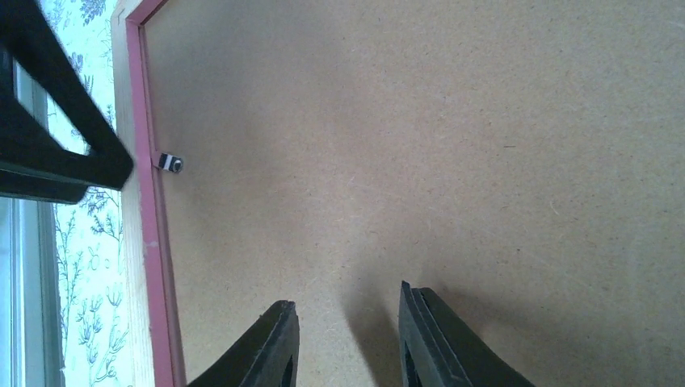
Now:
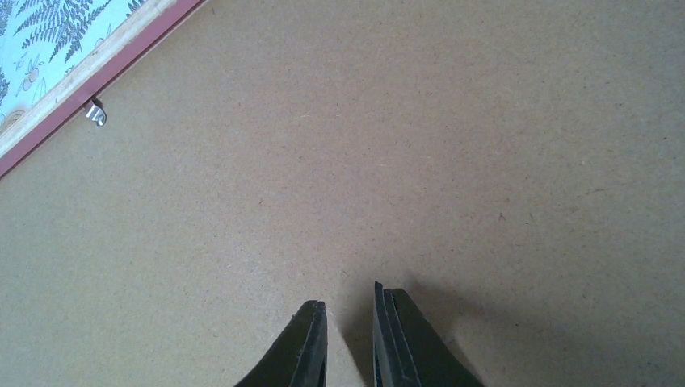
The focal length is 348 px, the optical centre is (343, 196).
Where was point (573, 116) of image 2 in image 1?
out of view
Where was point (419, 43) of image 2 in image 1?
out of view
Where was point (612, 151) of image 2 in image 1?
out of view
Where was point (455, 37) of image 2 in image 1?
out of view
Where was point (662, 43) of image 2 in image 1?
out of view
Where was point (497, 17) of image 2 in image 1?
out of view
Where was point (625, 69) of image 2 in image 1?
out of view
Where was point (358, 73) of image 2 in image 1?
out of view
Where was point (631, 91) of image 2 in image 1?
out of view
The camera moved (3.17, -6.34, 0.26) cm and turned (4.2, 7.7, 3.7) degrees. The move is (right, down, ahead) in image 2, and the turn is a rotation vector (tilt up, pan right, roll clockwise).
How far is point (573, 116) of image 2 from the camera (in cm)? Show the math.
In image 1: out of view, so can't triangulate
Depth ≈ 9.4 cm
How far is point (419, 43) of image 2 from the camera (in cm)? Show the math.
In image 1: out of view, so can't triangulate
Depth ≈ 11.7 cm
